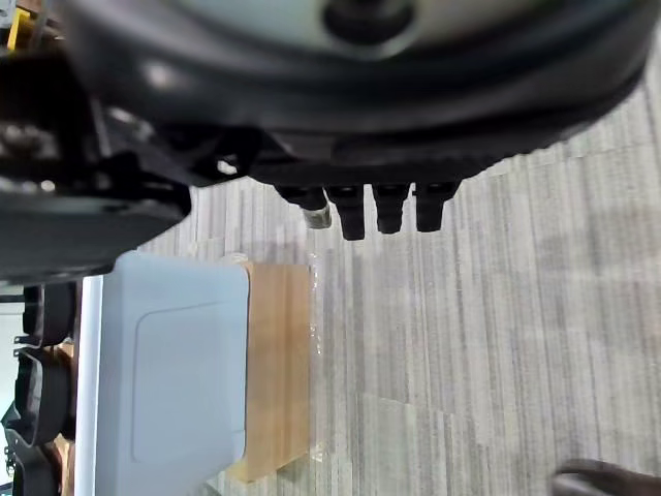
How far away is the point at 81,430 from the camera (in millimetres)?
546

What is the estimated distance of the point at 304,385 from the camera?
955mm

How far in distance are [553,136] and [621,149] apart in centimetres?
61.5

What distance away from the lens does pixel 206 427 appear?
76.1 cm

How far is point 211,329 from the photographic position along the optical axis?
77.5 cm

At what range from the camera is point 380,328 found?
78.5 centimetres

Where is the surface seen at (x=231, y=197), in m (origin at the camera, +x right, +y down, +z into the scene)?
(-0.404, -0.212, 1.196)

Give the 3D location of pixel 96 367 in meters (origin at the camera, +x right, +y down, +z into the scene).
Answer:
(-0.435, 0.207, 0.561)

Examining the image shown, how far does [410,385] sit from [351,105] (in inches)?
30.65

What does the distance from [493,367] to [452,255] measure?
23.5 cm

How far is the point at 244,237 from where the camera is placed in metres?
1.15

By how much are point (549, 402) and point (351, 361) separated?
447mm

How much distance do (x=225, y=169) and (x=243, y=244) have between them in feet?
3.71

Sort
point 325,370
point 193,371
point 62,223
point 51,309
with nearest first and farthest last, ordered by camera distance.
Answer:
point 62,223 → point 51,309 → point 193,371 → point 325,370

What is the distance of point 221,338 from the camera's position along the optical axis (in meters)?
0.80

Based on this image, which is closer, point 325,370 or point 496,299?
point 496,299

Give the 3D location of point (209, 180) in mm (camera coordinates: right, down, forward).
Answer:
(-29, -17, 71)

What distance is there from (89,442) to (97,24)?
2.450 feet

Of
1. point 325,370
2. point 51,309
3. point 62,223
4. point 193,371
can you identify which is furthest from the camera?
point 325,370

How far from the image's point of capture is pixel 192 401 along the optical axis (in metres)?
0.73

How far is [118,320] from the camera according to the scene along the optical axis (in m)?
0.59

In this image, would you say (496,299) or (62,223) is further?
(496,299)

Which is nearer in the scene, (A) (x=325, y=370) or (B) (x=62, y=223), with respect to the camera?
(B) (x=62, y=223)
